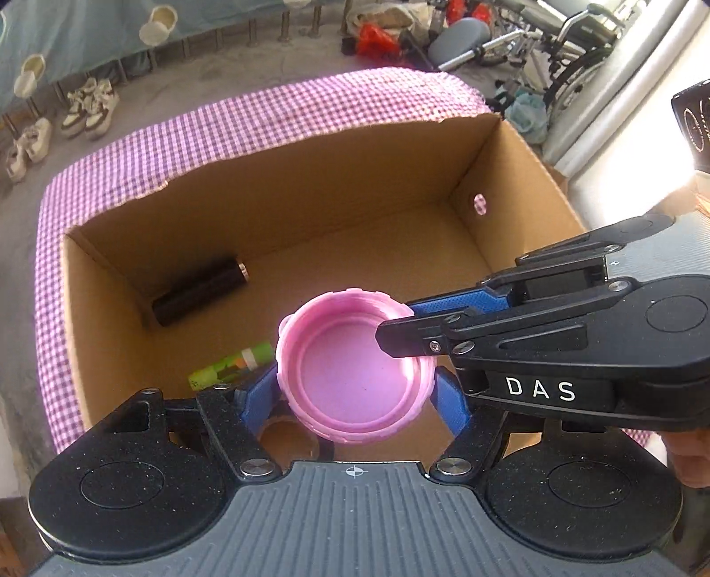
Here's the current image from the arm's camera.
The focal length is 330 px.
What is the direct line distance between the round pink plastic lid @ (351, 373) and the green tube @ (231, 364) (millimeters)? 96
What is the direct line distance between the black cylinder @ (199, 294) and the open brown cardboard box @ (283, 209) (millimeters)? 83
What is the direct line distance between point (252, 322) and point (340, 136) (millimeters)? 139
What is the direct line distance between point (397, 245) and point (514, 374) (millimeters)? 210
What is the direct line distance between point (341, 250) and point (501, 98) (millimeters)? 1019
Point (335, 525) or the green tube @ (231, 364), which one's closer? point (335, 525)
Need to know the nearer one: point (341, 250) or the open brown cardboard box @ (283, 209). open brown cardboard box @ (283, 209)
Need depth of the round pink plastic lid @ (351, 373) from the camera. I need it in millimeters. 148
